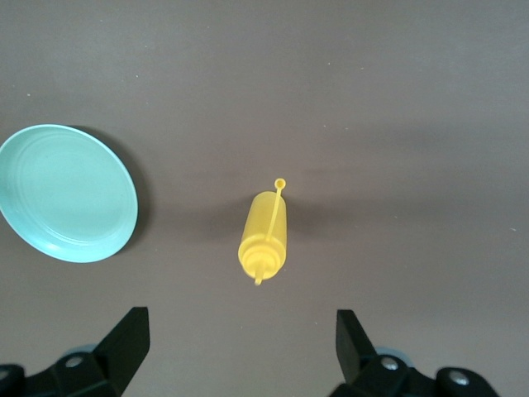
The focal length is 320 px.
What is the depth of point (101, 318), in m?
0.532
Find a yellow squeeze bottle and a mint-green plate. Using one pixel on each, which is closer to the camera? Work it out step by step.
Yellow squeeze bottle: pixel (263, 243), depth ≈ 30.8 cm
Mint-green plate: pixel (69, 200), depth ≈ 45.5 cm
Depths: 30.8 < 45.5
Closer to the camera: yellow squeeze bottle
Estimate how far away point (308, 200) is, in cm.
44.2
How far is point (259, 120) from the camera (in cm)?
41.0
